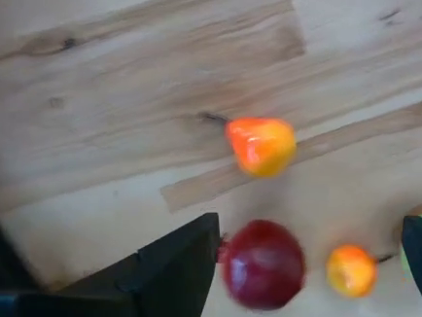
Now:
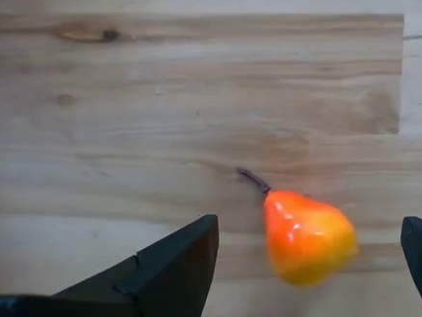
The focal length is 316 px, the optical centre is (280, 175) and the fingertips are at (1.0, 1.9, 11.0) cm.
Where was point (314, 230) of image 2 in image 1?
[266, 137]
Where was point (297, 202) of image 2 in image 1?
[249, 124]
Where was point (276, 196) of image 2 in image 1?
[234, 124]
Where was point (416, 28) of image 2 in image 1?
out of view
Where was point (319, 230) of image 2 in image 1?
[269, 136]
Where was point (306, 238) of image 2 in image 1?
[262, 146]
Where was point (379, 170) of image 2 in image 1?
[301, 84]
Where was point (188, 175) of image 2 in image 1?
[168, 129]
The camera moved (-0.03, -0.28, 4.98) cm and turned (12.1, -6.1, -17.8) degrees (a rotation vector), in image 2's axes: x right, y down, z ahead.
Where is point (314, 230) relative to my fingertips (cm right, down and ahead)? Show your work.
Match in image 1: (266, 137)
Lens distortion: small
With the camera's turn undone = (266, 137) rotated by (-12.1, 6.1, 17.8) degrees = (301, 206)
Disparity in y = 206 - 230 = -24 px
Pixels from centre = 206 - 175 = 31 px
Depth = (focal length * move down - pixels from centre * move ahead) / disparity = (316 * (-0.28) - 31 * 4.98) / (-24) = (-88.48 - 154.38) / (-24) = -242.86 / (-24) = 10.1 cm
Right of the camera = (x - centre x) * depth / focal length = (314 - 280) * 10.1 / 316 = 1.1 cm
Down from the camera = (y - centre y) * depth / focal length = (230 - 175) * 10.1 / 316 = 1.8 cm
From the fingertips = (right, down, depth) - fingertips = (1.1, 1.8, 10.1) - (1.0, 1.9, 11.0) = (0.1, -0.1, -0.9) cm
Would closing now pinch that exact spot? yes
